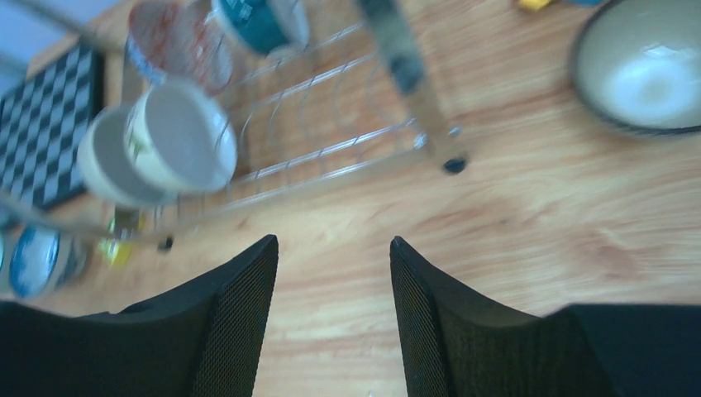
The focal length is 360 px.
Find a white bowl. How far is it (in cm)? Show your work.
Position in the image: (115, 182)
Edge pixels: (94, 120), (139, 206)
Apparent size = √((139 - 94)² + (206 - 120)²) = 97 px
Real size ≈ 9.3 cm
Depth = focal length × real size / apparent size = 360 × 9.3 / 97 = 34.5 cm
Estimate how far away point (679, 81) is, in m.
0.260
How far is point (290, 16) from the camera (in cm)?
33.8
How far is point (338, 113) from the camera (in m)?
0.397
